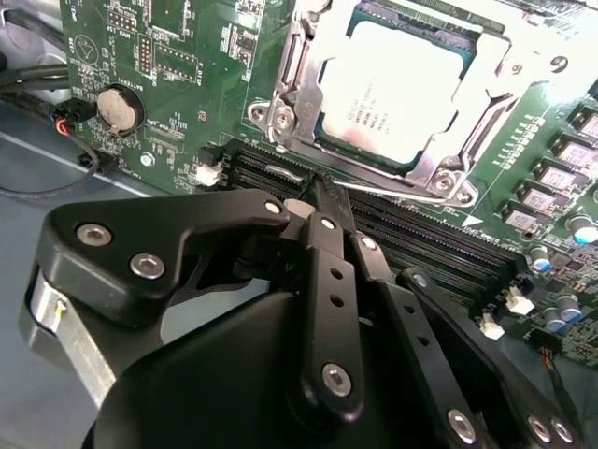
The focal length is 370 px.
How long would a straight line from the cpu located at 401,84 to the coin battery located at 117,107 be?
Approx. 12.8 cm
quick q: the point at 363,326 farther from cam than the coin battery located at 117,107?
Nope
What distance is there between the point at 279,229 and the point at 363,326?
Approx. 3.8 cm
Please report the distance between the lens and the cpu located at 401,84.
Approx. 13.0 cm
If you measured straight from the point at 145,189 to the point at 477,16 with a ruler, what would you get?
Approx. 17.1 cm
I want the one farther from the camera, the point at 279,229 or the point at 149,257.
The point at 279,229
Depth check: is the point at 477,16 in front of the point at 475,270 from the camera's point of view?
Yep
